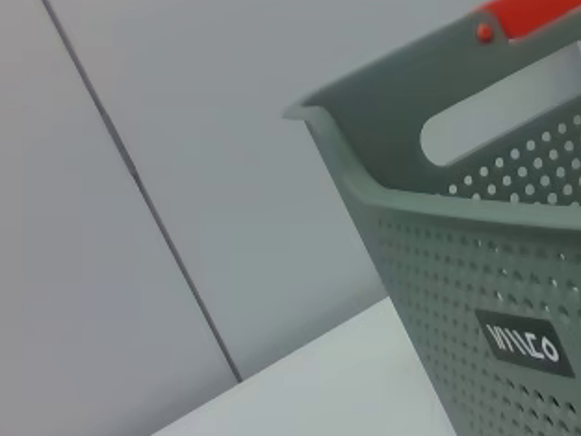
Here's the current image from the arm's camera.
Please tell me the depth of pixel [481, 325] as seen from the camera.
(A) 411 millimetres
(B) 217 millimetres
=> A
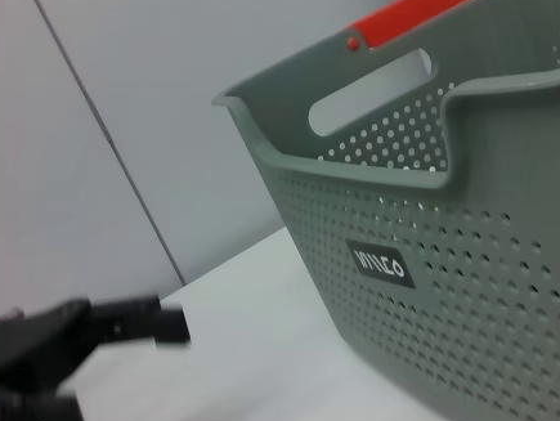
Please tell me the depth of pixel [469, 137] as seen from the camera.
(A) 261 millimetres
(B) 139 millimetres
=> A
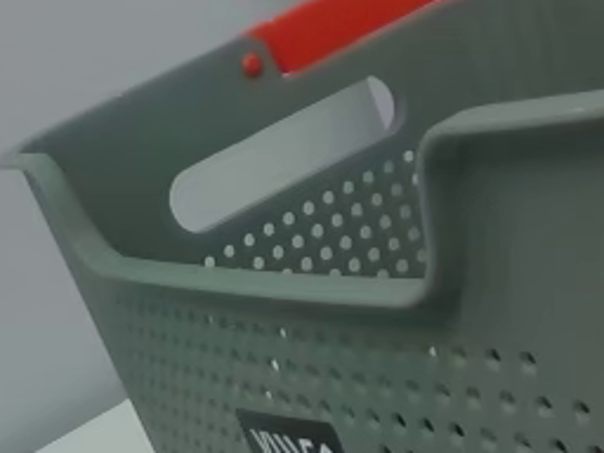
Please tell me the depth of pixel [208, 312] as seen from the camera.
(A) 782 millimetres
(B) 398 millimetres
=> B
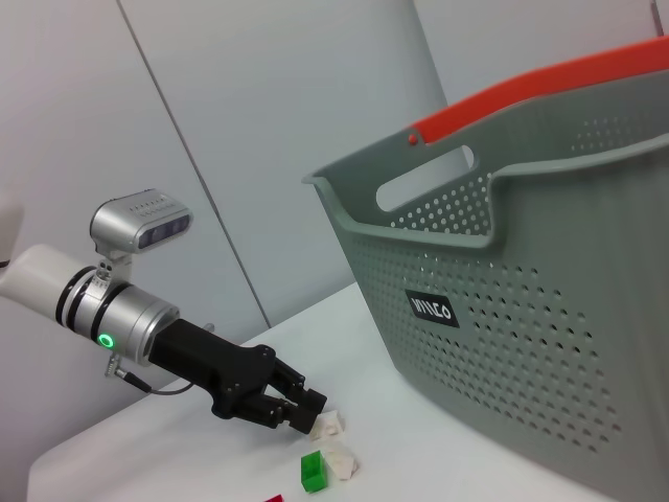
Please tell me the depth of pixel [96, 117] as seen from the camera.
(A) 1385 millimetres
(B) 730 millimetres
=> B
